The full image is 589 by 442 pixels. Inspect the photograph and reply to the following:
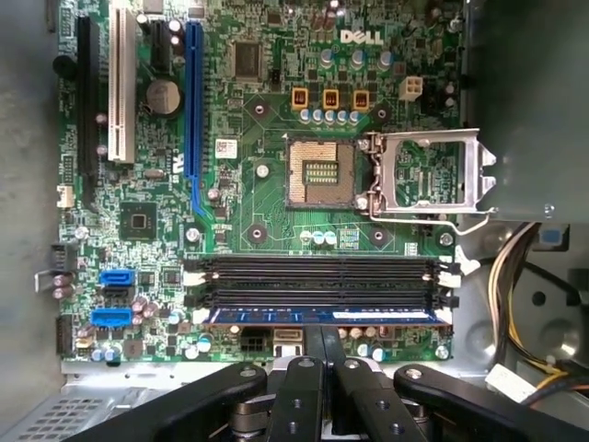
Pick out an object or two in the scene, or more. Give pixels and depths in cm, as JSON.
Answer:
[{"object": "green motherboard", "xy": [268, 197], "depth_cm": 22.3}, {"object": "thin blue ram stick", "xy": [322, 316], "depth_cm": 21.0}]

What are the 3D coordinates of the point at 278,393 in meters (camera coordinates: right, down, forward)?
(-0.004, 0.045, 0.096)

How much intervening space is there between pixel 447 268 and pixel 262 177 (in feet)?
0.403

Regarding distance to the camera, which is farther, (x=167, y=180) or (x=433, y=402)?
(x=167, y=180)

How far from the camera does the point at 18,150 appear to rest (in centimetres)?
19.0

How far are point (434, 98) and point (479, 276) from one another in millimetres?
120

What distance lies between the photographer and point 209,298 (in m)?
0.218

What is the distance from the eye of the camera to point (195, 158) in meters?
0.211

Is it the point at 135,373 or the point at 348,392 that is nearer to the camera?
the point at 348,392

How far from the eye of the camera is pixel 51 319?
216 mm

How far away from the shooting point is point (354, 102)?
0.218 m

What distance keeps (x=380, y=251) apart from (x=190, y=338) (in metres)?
0.130

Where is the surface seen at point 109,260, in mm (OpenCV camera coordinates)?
(-113, 21, 221)

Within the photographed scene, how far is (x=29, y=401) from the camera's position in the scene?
0.200 m

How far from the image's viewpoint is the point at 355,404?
92mm

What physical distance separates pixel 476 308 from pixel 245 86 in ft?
0.682

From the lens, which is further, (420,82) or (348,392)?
(420,82)

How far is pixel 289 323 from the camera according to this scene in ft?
0.671
